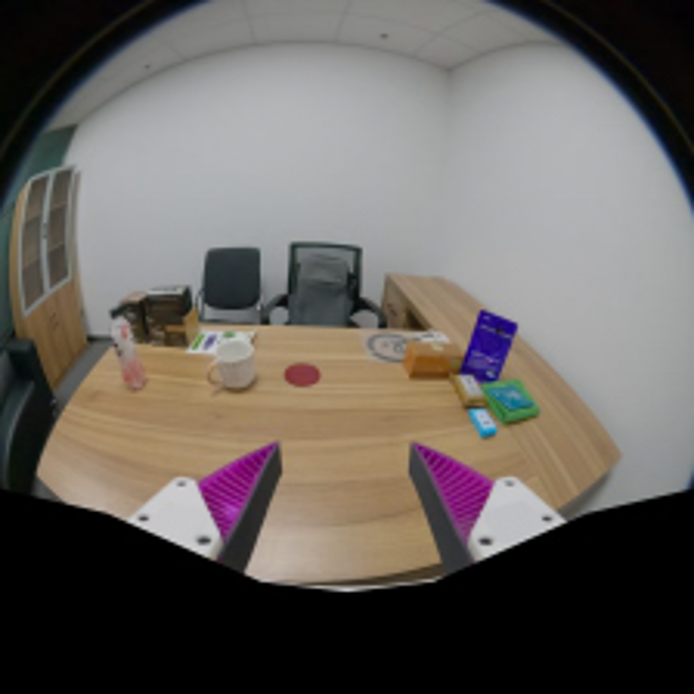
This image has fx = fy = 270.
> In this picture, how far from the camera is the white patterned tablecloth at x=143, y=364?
no white patterned tablecloth in this image
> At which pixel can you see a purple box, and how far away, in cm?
x=491, y=348, 68.0 cm
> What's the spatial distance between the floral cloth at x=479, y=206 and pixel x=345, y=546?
floral cloth not visible
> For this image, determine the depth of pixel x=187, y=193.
approx. 140.6 cm
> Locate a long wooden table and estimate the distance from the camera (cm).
x=326, y=450, 47.3 cm
